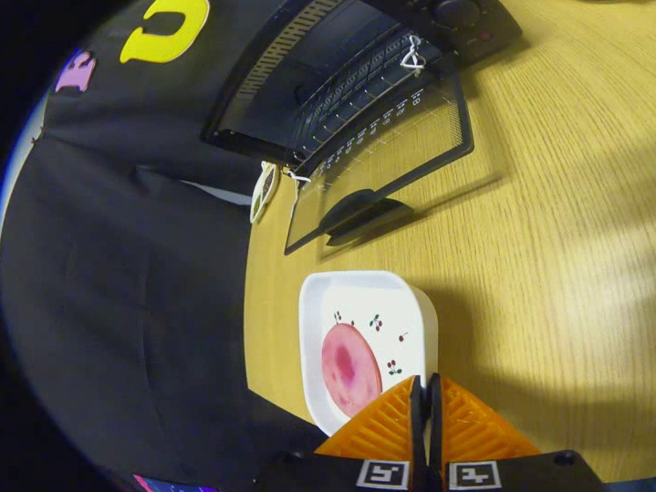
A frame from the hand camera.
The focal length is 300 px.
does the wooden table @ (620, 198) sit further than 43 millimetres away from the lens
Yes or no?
yes
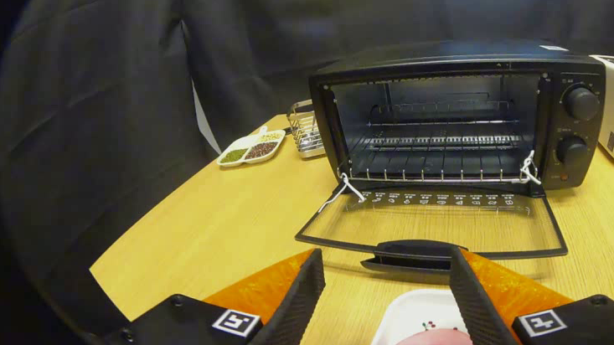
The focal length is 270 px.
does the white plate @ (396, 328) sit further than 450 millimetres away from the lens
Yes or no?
no
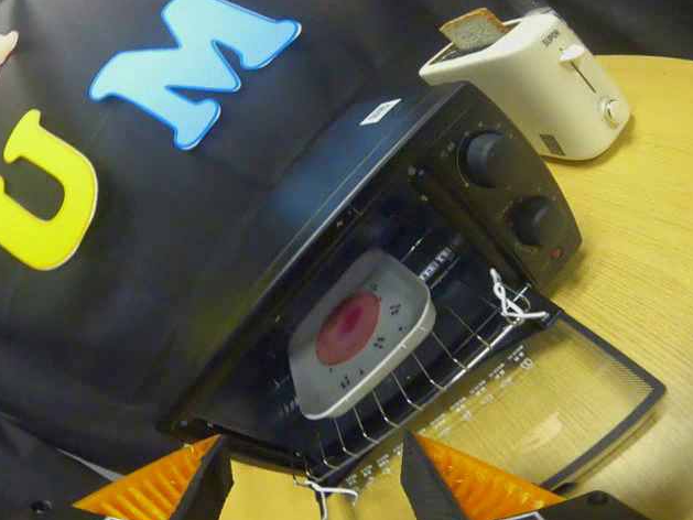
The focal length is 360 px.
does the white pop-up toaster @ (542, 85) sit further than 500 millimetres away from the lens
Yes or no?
no
